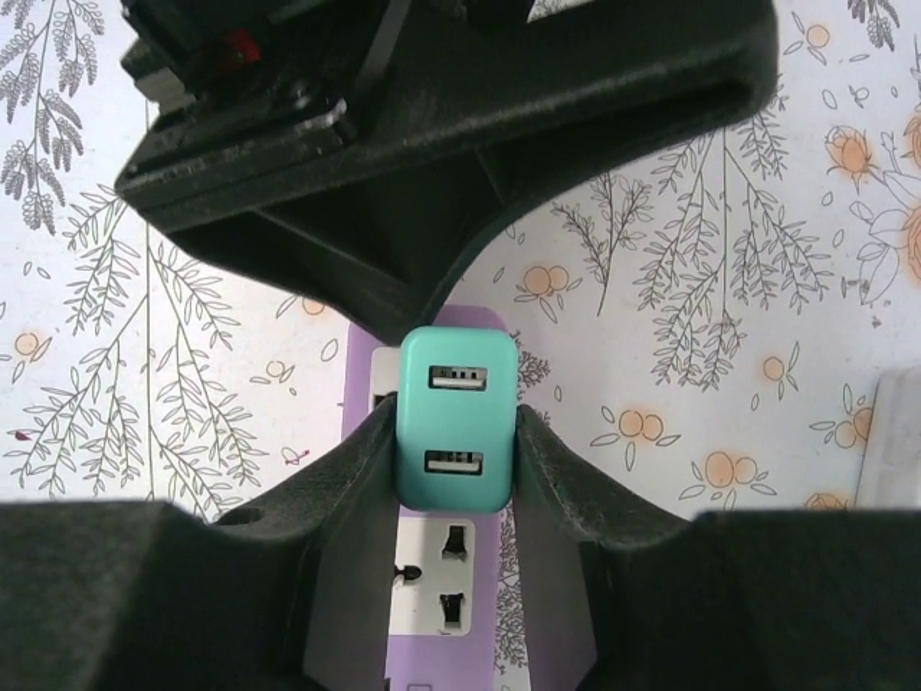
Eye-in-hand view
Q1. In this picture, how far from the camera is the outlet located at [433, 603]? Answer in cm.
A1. Roughly 16.2 centimeters.

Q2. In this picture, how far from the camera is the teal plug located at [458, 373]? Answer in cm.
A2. Roughly 12.1 centimeters.

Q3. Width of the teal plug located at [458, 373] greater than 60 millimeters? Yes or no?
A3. No.

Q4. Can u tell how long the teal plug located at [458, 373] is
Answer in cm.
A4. Roughly 3.8 centimeters.

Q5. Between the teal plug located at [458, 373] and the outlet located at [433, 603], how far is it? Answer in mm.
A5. Roughly 80 millimeters.

